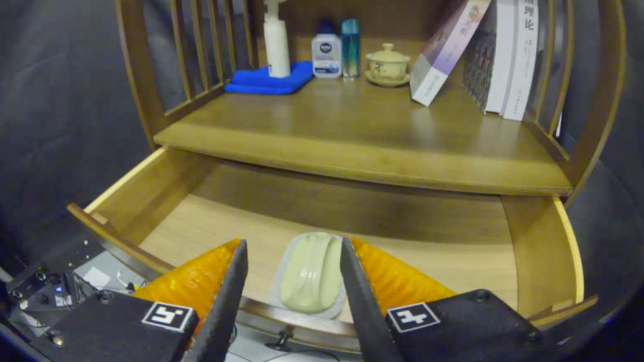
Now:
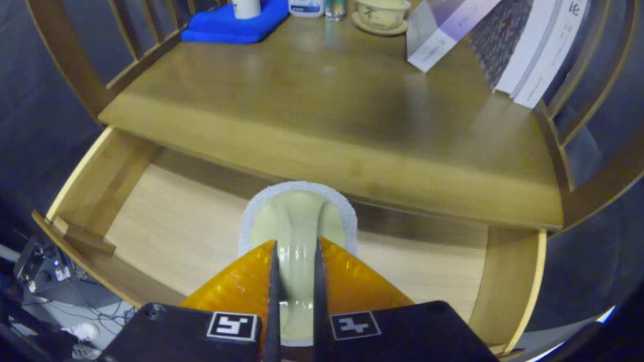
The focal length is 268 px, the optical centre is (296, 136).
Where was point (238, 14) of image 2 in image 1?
[272, 73]
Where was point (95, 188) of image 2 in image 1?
[137, 199]
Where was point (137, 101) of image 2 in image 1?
[191, 128]
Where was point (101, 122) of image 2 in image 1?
[155, 142]
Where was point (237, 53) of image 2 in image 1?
[273, 103]
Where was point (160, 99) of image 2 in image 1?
[213, 126]
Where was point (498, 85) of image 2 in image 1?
[488, 107]
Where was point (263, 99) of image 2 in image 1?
[302, 125]
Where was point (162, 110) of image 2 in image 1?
[216, 133]
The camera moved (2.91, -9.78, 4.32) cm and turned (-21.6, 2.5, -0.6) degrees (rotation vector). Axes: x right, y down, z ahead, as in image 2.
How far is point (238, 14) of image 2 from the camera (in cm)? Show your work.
Same point in image 1: (272, 73)
Lens distortion: too large to triangulate
Depth ≈ 38.2 cm
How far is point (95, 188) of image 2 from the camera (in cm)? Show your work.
Same point in image 1: (137, 199)
Lens distortion: too large to triangulate
Depth ≈ 26.0 cm
